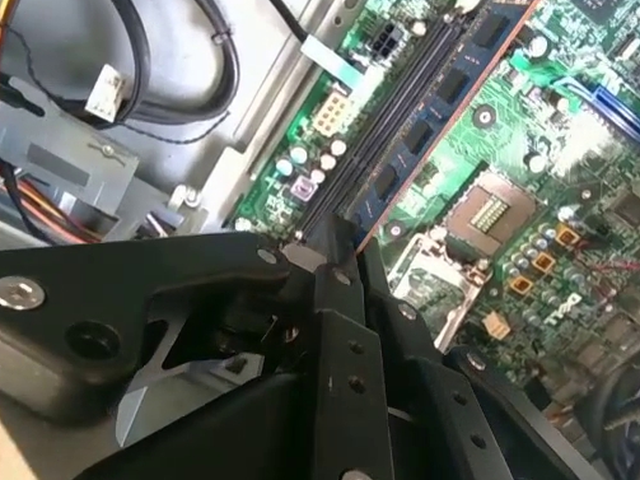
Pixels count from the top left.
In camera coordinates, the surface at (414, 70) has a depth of 23.7 cm.
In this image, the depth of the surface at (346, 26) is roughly 24.2 cm.
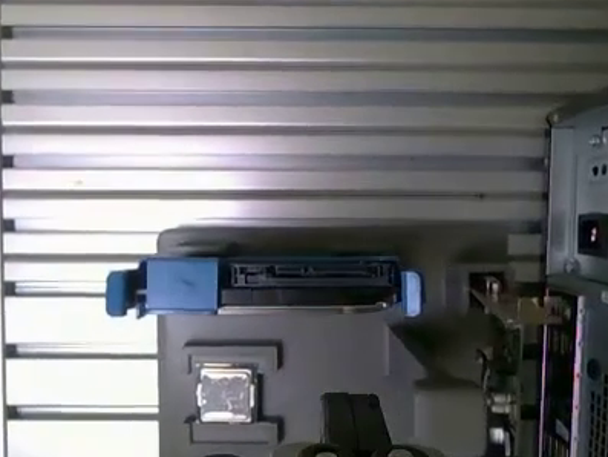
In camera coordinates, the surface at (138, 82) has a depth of 37.8 cm.
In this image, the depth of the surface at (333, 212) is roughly 37.9 cm.
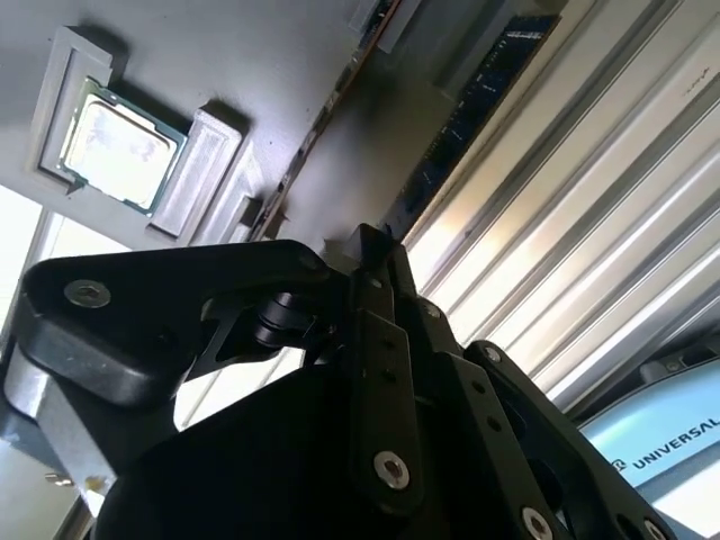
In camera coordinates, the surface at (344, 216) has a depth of 18.3 cm.
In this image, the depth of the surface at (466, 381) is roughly 8.9 cm.
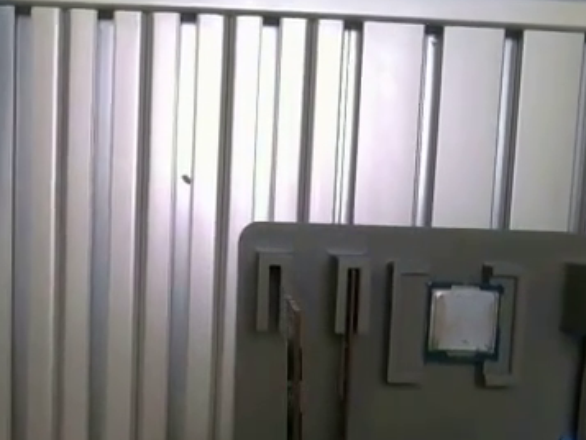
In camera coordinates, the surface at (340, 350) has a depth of 31.5 cm.
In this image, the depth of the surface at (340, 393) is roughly 31.3 cm.
